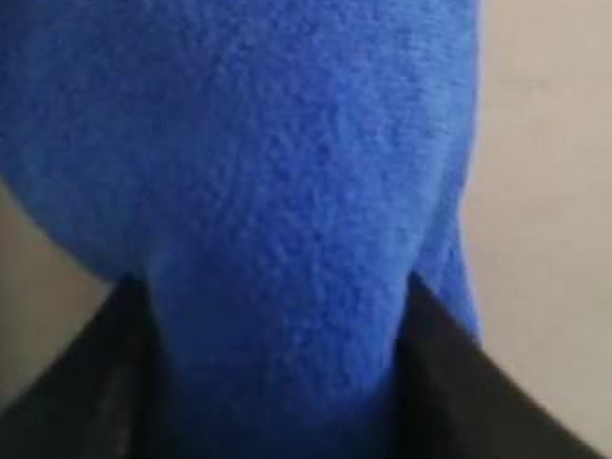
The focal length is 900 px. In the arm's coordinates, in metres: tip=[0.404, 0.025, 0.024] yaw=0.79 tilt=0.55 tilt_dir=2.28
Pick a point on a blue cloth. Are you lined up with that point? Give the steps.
Blue cloth: pixel (193, 6)
Spot straight below the gripper: (273, 337)
Gap right in the image ≈ -0.011 m
Gap up in the image ≈ 0.035 m
Image right, in the arm's axes = (cos(yaw), sin(yaw)) = (cos(0.79), sin(0.79)) = (0.704, 0.710)
Image up, in the arm's axes = (-sin(yaw), cos(yaw)) = (-0.710, 0.704)
Move = gap right × image right + gap up × image up = -0.011 × (0.704, 0.710) + 0.035 × (-0.710, 0.704) = (-0.033, 0.017) m
New position = tip + move = (0.404, 0.025) + (-0.033, 0.017) = (0.371, 0.042) m
Distance to move = √((-0.033)² + 0.017²) = 0.037 m
Lined up (within 0.02 m)? 0.037 ≥ 0.02, so no
